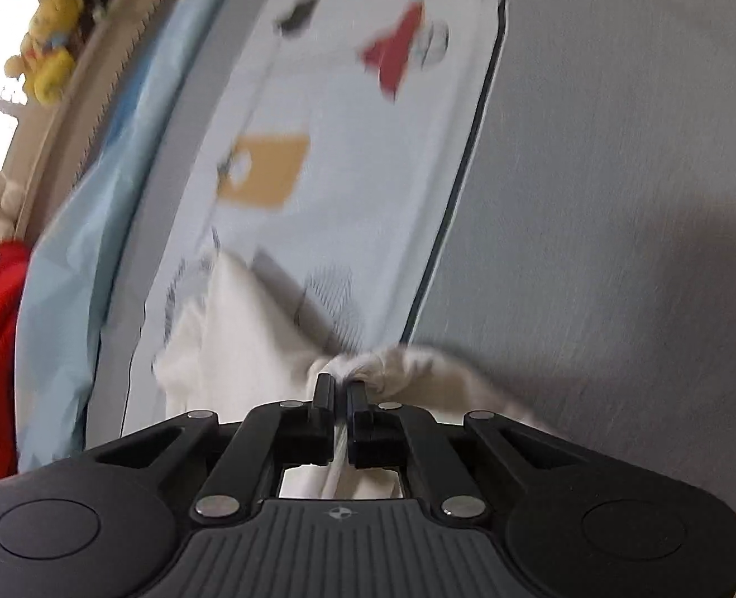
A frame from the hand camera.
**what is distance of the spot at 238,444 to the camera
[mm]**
77 mm

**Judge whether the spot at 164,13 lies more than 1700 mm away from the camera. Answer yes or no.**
No

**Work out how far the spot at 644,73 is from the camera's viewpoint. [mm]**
137 mm

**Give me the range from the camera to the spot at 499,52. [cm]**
18.9 cm

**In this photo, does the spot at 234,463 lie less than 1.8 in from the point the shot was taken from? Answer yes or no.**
No

